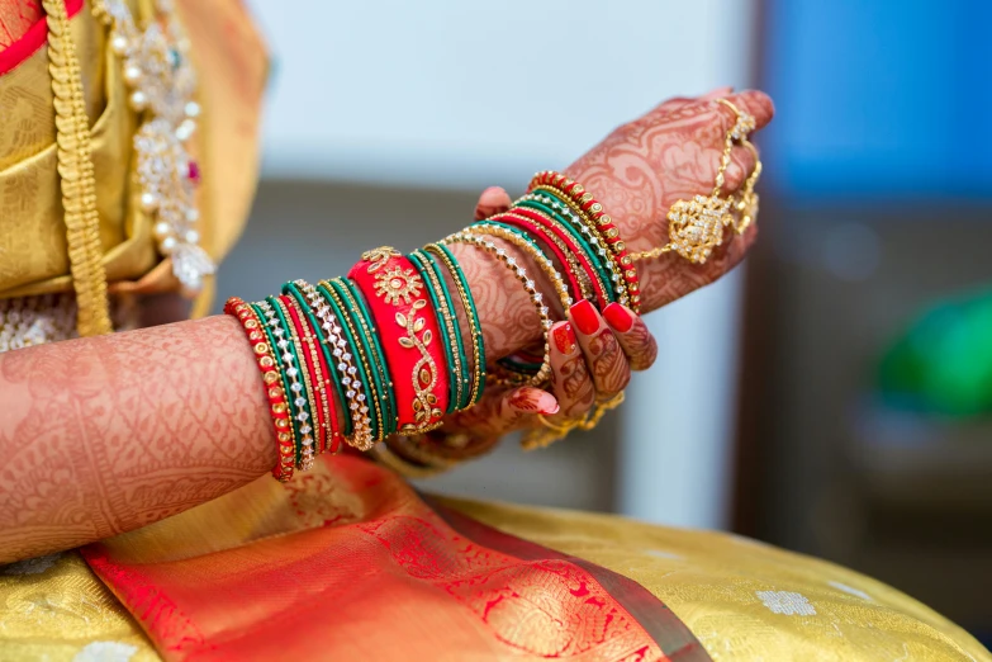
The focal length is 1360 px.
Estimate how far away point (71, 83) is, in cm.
51.8
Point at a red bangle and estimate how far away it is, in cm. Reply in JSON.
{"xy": [406, 336], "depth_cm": 48.5}
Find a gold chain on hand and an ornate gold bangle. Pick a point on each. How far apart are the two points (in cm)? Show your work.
Gold chain on hand: pixel (708, 209), depth ≈ 53.1 cm
Ornate gold bangle: pixel (355, 379), depth ≈ 47.9 cm
Difference across the image ≈ 14.7 cm
Depth difference = 53.1 − 47.9 = 5.2 cm
Distance = √(difference across the image² + depth difference²) = √(14.7² + 5.2²) = 15.6 cm
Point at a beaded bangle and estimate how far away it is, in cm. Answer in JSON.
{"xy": [269, 383], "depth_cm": 46.7}
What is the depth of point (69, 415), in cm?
44.8
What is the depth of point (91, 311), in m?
0.540
